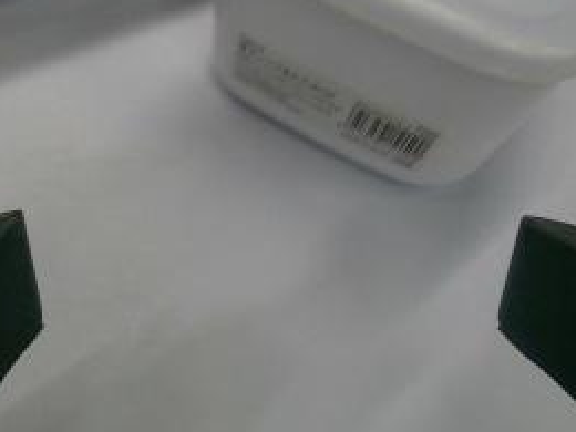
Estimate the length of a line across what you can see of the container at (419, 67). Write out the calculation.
Physical span ≈ 10.3 cm
Opposite edges: (220, 80), (563, 80)
Span in pixels = 563 - 220 = 343 px
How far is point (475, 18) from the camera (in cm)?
11.6
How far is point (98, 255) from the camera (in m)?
0.142
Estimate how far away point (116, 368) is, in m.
0.127
